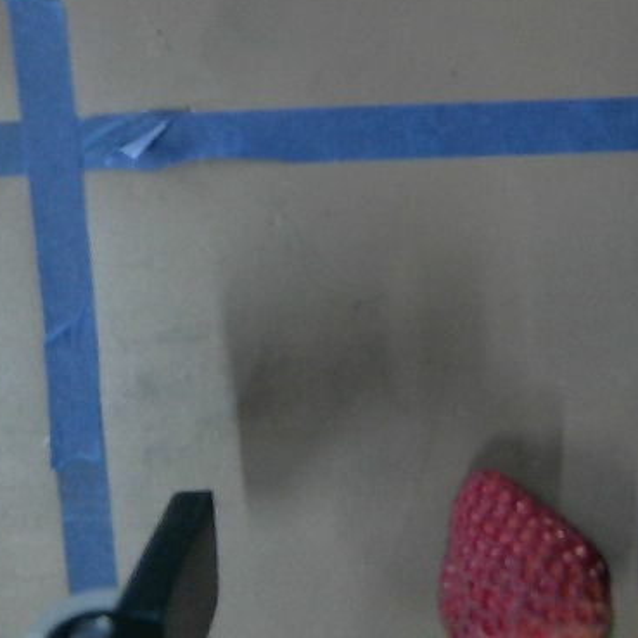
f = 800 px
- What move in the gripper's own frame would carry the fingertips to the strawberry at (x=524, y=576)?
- 0.6 in to the right; 0.0 in down; 0.8 in back
